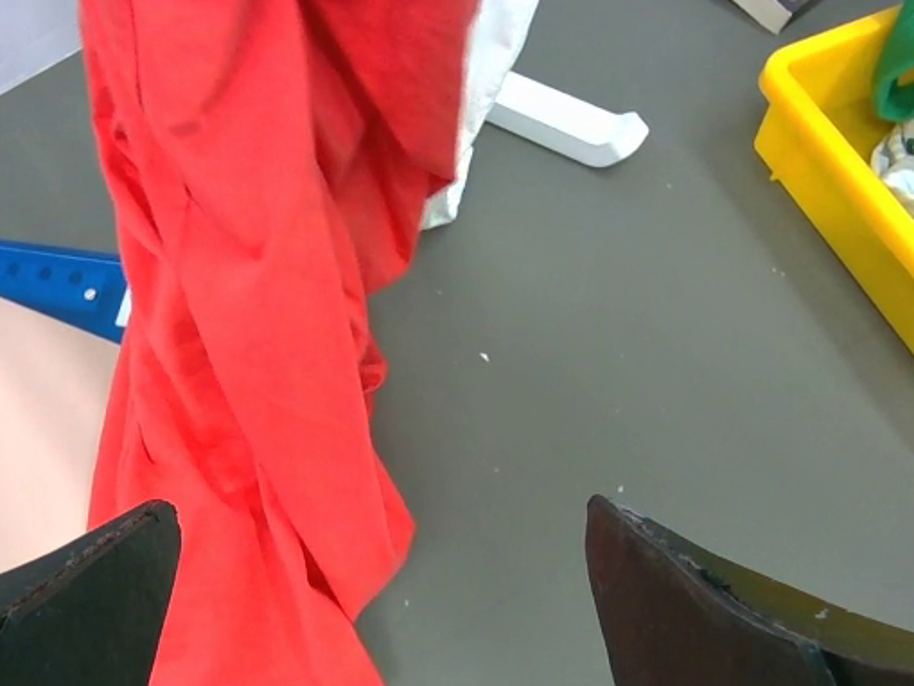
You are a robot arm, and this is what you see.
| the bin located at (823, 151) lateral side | Right |
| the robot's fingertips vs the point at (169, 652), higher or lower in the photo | Higher |
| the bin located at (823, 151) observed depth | 37.4 cm |
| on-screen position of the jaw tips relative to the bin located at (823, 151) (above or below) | Below |
